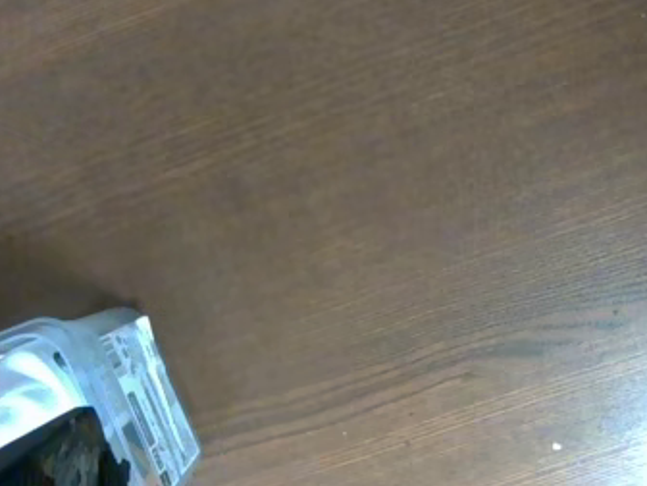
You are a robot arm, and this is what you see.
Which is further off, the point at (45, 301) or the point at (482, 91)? the point at (45, 301)
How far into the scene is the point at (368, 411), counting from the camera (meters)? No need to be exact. roughly 0.39m
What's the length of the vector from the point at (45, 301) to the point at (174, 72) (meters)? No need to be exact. roughly 0.17m
